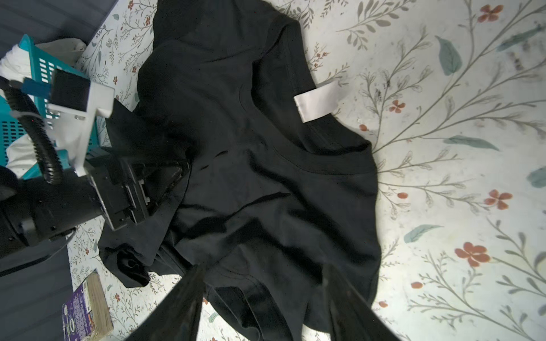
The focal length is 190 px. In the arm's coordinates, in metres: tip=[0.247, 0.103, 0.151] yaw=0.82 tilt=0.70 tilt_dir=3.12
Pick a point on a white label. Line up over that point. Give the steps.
White label: at (318, 100)
Going straight down, the gripper lands at: (320, 219)
Error right in the picture ≈ 0.000 m
Error up in the picture ≈ 0.122 m
Picture right, in the arm's axes = (cos(yaw), sin(yaw)) = (cos(0.82), sin(0.82)) = (0.682, 0.731)
Picture up, in the arm's axes = (-sin(yaw), cos(yaw)) = (-0.731, 0.682)
Move = error right × picture right + error up × picture up = 0.000 × (0.682, 0.731) + 0.122 × (-0.731, 0.682) = (-0.089, 0.083) m
New position = tip + move = (0.247, 0.103) + (-0.089, 0.083) = (0.158, 0.186) m
Length of the move = √((-0.089)² + 0.083²) = 0.122 m
Lined up already (within 0.02 m)? 0.122 ≥ 0.02, so no
